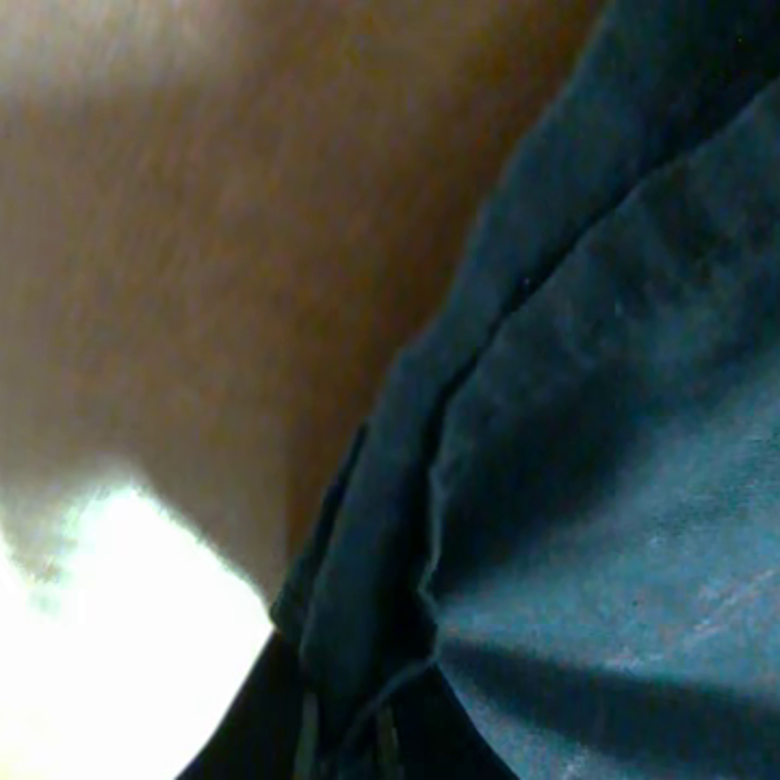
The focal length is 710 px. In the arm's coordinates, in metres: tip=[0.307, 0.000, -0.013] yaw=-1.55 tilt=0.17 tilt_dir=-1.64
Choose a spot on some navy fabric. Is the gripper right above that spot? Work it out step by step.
Navy fabric: at (672, 518)
Where the gripper would land: (334, 628)
Error right in the image ≈ 0.046 m
Error up in the image ≈ 0.015 m
Image right, in the arm's axes = (cos(yaw), sin(yaw)) = (cos(-1.55), sin(-1.55)) = (0.021, -1.000)
Image up, in the arm's axes = (-sin(yaw), cos(yaw)) = (1.000, 0.021)
Move = error right × image right + error up × image up = 0.046 × (0.021, -1.000) + 0.015 × (1.000, 0.021) = (0.016, -0.046) m
Goal = tip + move = (0.307, 0.000) + (0.016, -0.046) = (0.323, -0.046) m
Length of the move = √(0.016² + (-0.046)²) = 0.049 m
Lined up (within 0.02 m)? 0.049 ≥ 0.02, so no
